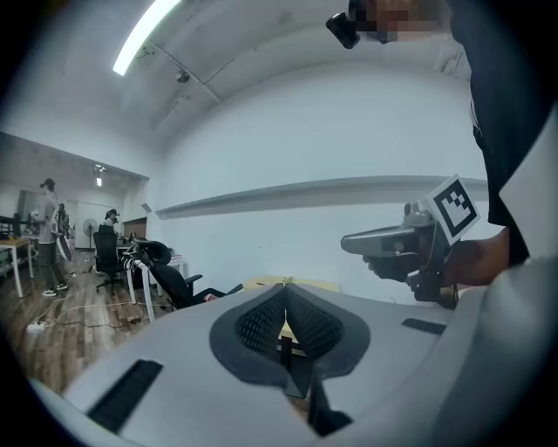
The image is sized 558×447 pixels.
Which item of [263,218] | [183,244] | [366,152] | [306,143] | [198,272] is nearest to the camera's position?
[366,152]

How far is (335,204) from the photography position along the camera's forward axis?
1.006 m

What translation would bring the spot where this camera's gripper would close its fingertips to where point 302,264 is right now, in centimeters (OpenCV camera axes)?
(16.4, 29.9, 92.2)

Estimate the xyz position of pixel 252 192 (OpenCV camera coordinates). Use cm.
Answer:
(-26.3, -26.2, 114.8)

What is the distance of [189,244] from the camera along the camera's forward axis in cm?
151.8

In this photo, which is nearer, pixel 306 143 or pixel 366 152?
pixel 366 152

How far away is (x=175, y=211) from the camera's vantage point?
5.634 feet

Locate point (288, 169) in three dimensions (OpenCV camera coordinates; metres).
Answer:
(0.050, -0.406, 0.988)

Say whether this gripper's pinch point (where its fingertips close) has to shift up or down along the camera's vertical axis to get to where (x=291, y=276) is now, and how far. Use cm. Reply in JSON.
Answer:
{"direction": "down", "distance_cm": 40.4}

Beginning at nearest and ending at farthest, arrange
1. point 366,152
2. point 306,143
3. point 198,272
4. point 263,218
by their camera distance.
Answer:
point 366,152, point 306,143, point 263,218, point 198,272

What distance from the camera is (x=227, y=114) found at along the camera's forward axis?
136.7 cm

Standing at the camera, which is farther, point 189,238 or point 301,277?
point 189,238

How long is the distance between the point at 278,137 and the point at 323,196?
661 mm

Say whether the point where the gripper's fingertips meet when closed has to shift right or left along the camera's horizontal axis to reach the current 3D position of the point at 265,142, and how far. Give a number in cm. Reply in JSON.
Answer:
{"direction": "left", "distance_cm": 15.7}

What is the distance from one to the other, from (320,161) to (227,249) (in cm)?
118.7

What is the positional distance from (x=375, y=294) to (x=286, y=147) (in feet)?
4.536

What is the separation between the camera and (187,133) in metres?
1.690

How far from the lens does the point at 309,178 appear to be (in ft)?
3.032

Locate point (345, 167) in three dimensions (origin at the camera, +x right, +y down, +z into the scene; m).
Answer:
(0.452, -0.386, 0.842)

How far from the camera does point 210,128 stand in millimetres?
1449

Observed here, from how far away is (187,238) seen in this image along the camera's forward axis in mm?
1547

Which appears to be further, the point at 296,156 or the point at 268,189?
the point at 268,189

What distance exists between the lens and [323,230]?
101.2cm

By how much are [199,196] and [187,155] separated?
0.855 metres

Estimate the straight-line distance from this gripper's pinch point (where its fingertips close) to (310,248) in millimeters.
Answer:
959

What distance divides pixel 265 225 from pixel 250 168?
1.733ft

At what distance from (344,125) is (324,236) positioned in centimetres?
92.1
